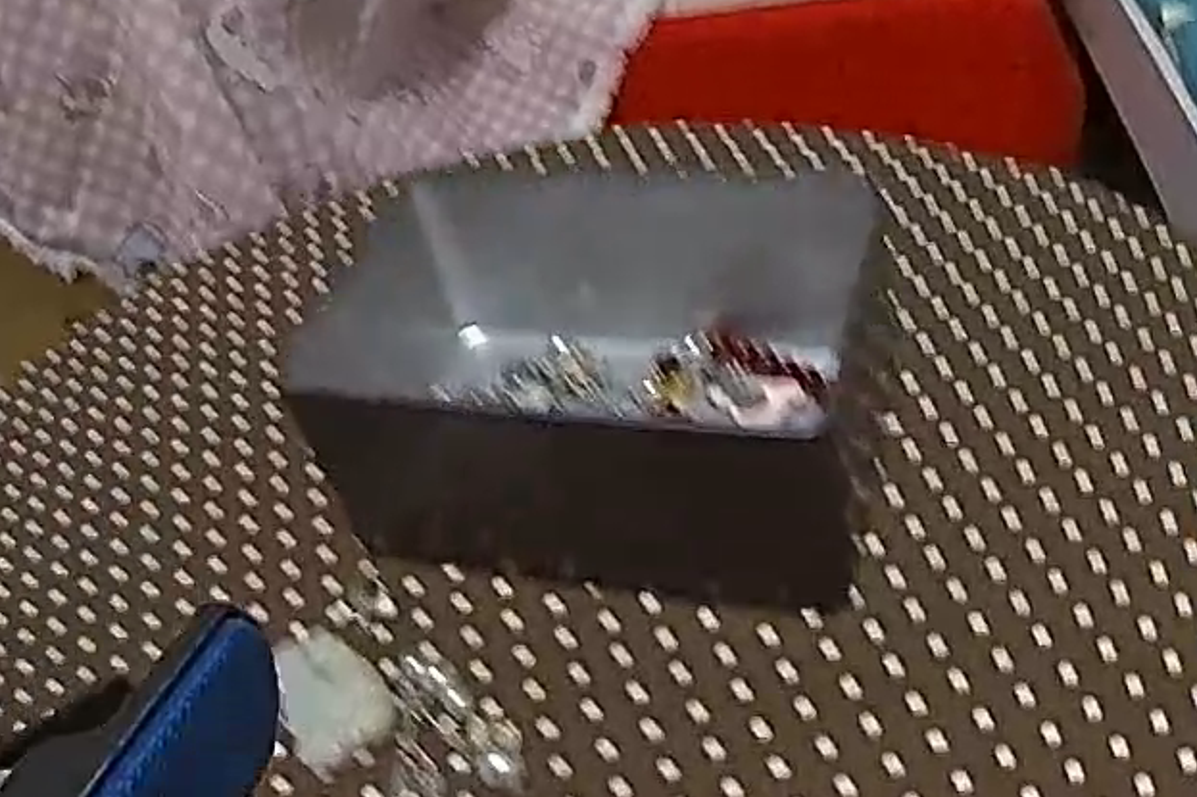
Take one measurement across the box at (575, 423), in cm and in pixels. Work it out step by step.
Real size ≈ 11.4 cm
Endpoints: (562, 577), (599, 169)
Size in the image = √((599 - 562)² + (577 - 169)²) = 410 px
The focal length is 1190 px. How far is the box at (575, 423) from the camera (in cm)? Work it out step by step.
Distance = focal length × real size / size in the image = 1190 × 11.4 / 410 = 33.1 cm
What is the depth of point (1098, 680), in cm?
26.3
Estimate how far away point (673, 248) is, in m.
0.34
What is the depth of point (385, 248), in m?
0.33
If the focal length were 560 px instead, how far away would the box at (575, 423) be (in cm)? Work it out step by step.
Distance = focal length × real size / size in the image = 560 × 11.4 / 410 = 15.6 cm
